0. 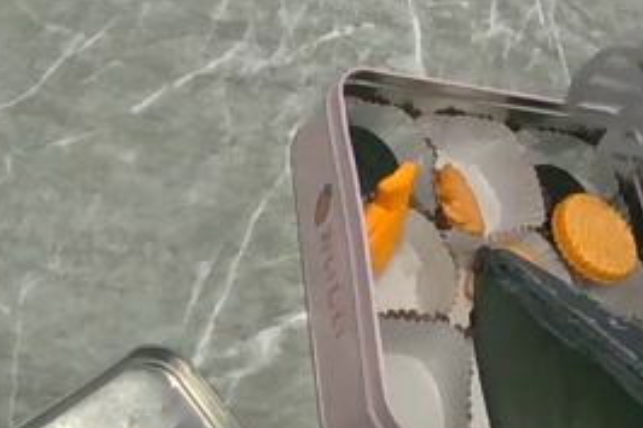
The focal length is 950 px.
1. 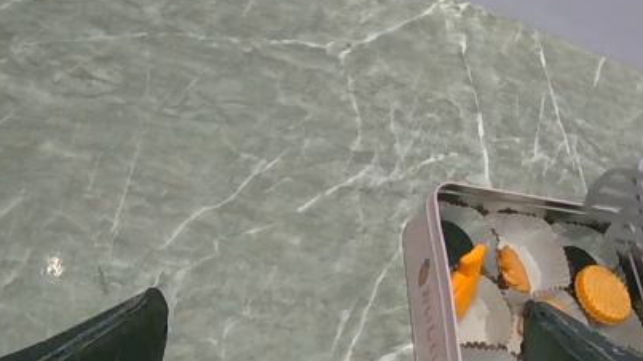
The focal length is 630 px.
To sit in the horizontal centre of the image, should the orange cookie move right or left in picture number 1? Left
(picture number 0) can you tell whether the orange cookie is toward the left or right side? Right
